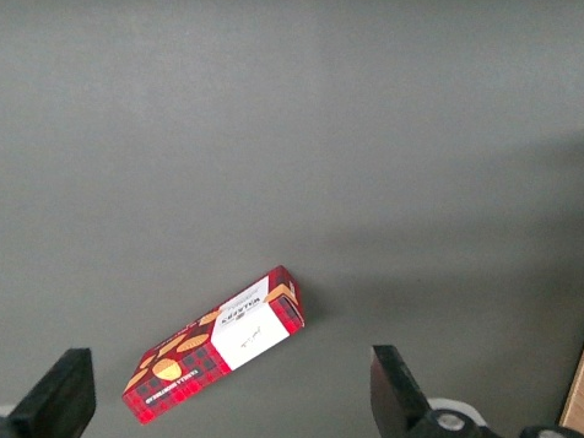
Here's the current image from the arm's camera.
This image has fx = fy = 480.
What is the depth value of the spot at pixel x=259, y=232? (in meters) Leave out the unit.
0.555
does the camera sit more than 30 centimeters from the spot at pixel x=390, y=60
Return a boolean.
true
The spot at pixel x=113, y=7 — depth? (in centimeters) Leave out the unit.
50.0
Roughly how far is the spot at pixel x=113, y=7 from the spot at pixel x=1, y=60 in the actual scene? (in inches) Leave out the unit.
5.5
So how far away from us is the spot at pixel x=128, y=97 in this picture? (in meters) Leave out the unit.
0.519
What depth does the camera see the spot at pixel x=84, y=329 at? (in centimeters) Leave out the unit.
57.3
